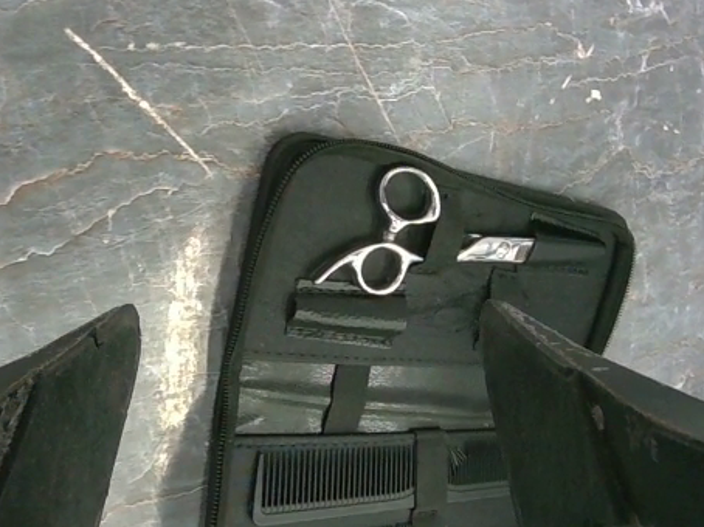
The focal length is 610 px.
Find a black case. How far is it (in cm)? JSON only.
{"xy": [360, 498], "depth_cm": 26.7}
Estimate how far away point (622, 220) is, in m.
0.33
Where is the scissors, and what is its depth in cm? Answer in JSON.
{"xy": [481, 248], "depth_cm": 28.0}
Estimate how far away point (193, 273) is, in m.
0.23
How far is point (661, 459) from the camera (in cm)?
7.2
